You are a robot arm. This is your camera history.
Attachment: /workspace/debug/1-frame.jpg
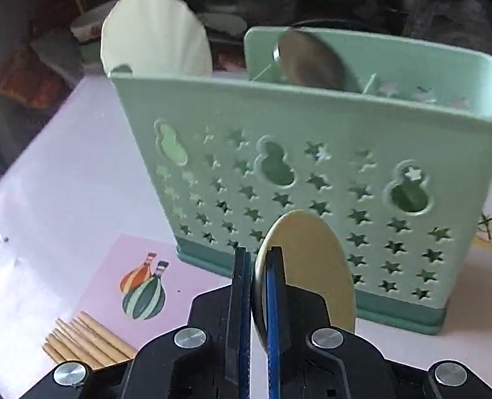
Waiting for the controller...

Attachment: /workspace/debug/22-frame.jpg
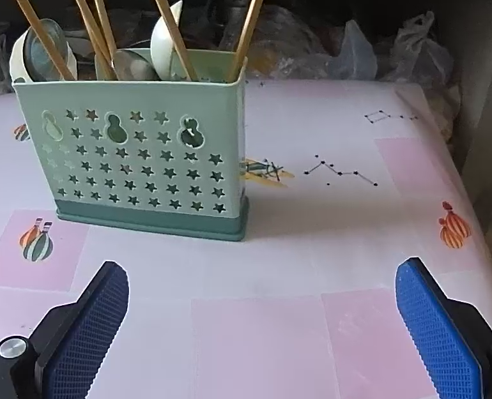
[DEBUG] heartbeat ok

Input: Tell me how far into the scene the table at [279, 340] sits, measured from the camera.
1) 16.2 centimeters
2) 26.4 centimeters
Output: 2) 26.4 centimeters
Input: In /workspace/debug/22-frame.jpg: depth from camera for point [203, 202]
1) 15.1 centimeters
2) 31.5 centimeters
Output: 2) 31.5 centimeters
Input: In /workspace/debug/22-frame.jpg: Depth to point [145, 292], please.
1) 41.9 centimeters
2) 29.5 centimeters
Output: 2) 29.5 centimeters
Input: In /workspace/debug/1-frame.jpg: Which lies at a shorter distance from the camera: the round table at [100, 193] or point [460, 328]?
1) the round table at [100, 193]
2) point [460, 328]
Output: 2) point [460, 328]
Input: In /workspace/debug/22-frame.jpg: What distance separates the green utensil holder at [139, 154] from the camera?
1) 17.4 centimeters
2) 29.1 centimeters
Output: 2) 29.1 centimeters
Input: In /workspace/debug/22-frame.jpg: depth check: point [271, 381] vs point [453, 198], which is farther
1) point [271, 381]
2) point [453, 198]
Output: 2) point [453, 198]
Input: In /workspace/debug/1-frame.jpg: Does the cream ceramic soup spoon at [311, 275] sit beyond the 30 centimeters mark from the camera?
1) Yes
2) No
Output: 2) No
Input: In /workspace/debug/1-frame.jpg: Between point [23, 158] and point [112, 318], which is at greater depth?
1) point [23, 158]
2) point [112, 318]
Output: 1) point [23, 158]
